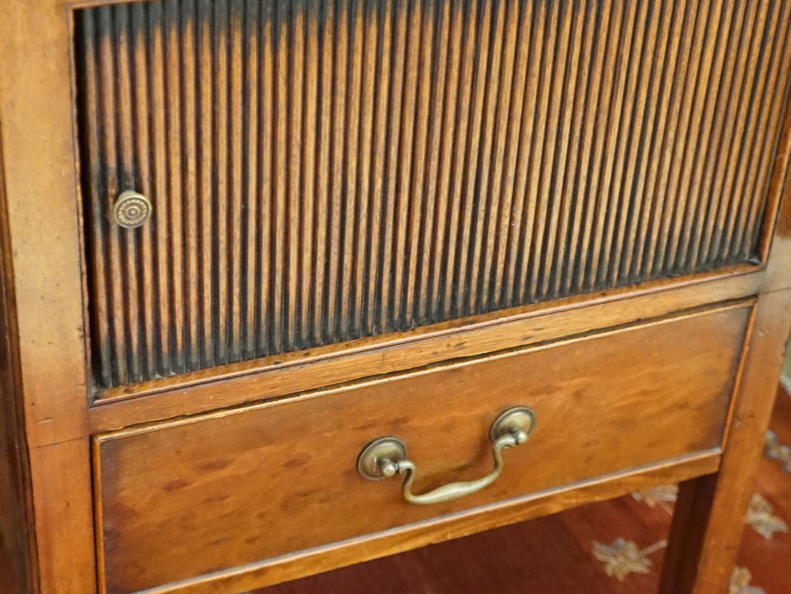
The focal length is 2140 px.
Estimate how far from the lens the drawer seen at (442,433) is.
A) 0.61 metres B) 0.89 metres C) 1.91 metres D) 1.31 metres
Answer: D)
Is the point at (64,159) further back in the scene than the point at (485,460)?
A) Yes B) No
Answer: B)
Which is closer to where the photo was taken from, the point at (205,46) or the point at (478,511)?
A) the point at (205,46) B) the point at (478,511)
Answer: A)
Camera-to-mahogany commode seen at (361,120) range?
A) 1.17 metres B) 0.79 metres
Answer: A)
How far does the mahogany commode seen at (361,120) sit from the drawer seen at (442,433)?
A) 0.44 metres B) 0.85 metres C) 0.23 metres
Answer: C)
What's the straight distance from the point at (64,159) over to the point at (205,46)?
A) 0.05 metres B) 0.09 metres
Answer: B)
